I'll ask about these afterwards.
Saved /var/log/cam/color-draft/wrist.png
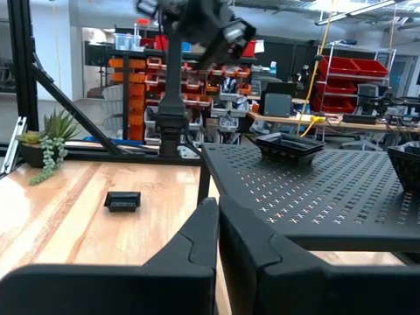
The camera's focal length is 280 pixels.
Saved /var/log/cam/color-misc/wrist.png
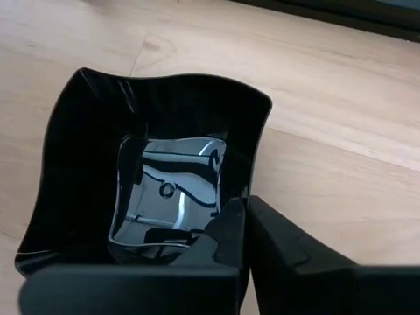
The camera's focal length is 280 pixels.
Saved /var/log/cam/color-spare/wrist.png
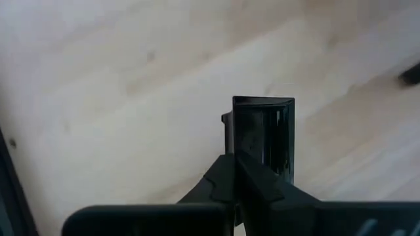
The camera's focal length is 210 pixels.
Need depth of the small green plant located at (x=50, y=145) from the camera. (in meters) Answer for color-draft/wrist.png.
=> approx. 0.607 m
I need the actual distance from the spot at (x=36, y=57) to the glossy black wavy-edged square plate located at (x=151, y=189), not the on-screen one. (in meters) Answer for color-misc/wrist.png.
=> approx. 0.110 m
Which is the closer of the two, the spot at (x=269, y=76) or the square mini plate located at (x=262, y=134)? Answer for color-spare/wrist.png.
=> the square mini plate located at (x=262, y=134)
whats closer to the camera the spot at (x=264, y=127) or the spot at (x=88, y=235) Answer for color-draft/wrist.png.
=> the spot at (x=88, y=235)
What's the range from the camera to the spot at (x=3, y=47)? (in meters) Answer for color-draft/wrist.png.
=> approx. 3.563 m
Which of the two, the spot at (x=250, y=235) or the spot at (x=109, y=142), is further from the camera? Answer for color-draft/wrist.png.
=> the spot at (x=109, y=142)
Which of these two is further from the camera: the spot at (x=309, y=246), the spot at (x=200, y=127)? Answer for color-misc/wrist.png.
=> the spot at (x=200, y=127)
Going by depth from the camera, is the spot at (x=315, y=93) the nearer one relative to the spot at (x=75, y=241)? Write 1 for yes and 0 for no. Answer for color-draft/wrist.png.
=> 0
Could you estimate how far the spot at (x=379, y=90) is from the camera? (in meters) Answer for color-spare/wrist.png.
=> approx. 0.204 m
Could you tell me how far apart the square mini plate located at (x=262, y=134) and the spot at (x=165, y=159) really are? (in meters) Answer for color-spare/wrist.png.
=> approx. 0.096 m
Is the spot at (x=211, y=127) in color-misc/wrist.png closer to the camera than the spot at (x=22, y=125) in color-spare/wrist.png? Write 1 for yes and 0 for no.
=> 1
